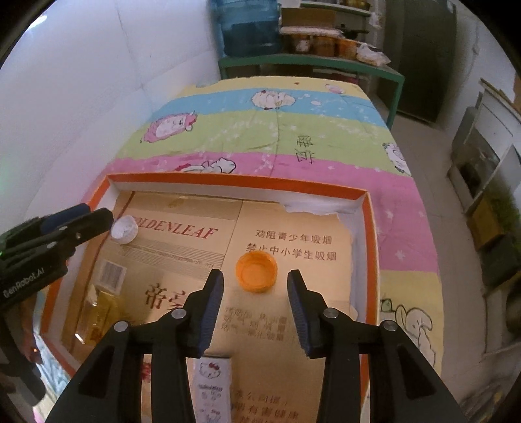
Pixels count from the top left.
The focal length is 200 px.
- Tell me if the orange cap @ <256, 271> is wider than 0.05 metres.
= No
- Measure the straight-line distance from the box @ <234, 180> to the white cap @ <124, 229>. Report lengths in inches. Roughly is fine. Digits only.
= 5
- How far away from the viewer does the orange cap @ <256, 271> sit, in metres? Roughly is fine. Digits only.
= 0.15
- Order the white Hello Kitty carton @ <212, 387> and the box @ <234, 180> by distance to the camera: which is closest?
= white Hello Kitty carton
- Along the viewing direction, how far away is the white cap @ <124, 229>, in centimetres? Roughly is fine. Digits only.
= 18
